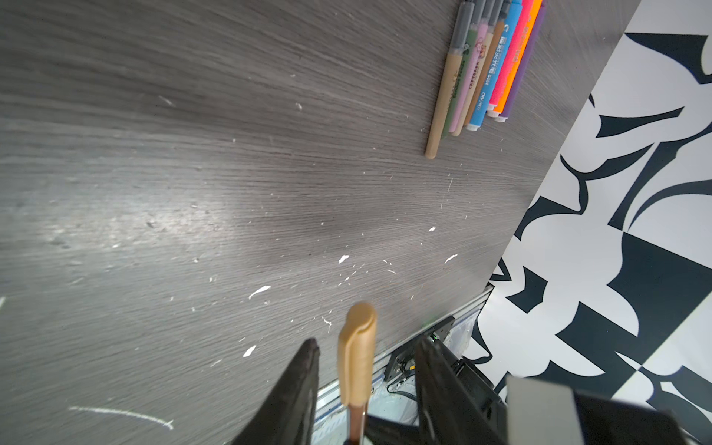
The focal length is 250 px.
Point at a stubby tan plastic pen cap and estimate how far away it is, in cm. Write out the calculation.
Pixel: (357, 337)
Edges: (337, 352), (374, 355)
Apparent size = √((374 - 337)² + (355 - 352)²) = 37 px
Actual size ≈ 1.5 cm
Distance = focal length × actual size / apparent size = 250 × 1.5 / 37 = 10.1 cm
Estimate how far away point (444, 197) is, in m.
0.299
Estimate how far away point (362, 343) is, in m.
0.096
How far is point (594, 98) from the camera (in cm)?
51.4
